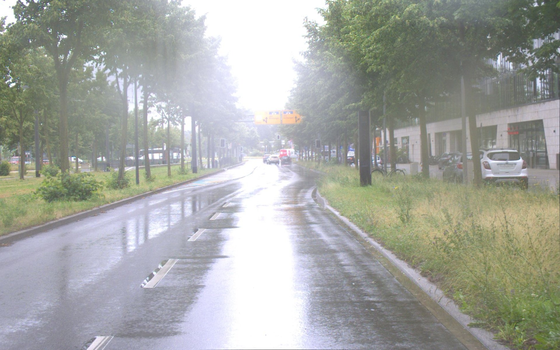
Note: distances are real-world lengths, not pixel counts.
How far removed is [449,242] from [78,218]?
40.0 feet

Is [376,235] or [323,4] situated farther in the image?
[323,4]

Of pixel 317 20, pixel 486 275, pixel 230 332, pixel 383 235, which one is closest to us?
pixel 230 332

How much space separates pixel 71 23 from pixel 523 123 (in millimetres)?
56766

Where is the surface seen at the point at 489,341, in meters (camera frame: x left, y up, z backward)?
(-1.69, -1.34, -7.97)

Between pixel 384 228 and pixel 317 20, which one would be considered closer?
pixel 384 228

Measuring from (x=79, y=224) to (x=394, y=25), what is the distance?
1398cm

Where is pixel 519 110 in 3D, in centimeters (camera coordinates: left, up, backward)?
(-1894, 475, -7834)

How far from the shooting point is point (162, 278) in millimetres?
11967

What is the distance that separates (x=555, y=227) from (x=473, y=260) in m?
2.72

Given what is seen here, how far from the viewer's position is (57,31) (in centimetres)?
2671

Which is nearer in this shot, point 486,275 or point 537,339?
point 537,339

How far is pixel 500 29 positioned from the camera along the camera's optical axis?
27.4 meters

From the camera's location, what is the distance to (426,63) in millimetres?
28296

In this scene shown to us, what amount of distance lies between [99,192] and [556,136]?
46.2 meters

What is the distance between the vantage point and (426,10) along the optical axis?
88.2 feet

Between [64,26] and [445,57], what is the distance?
11085 millimetres

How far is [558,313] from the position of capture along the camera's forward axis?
776 centimetres

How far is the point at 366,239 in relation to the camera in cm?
2033

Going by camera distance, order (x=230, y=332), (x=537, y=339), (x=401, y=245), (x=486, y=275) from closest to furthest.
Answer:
(x=537, y=339), (x=230, y=332), (x=486, y=275), (x=401, y=245)

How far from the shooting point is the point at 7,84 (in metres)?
67.5

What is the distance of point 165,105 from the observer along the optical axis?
58565mm

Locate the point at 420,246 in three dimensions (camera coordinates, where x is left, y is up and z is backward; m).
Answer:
(-1.97, -1.02, -13.81)
